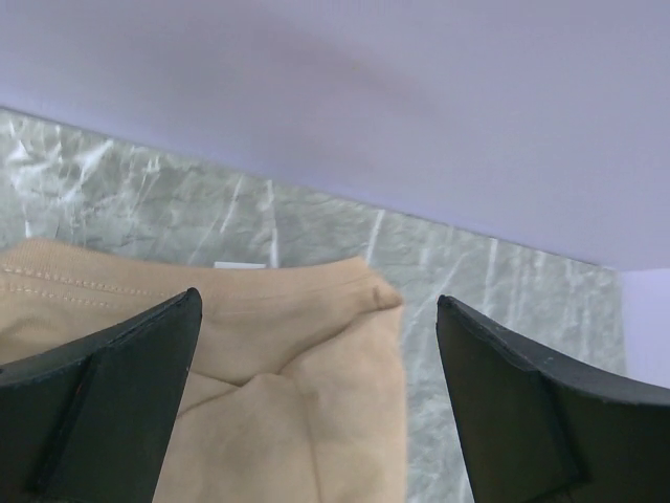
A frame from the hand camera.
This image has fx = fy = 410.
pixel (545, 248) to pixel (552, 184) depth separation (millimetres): 192
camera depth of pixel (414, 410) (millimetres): 297
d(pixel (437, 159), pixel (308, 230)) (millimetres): 88
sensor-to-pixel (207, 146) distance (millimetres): 211
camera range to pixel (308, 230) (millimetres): 256
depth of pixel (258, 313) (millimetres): 229
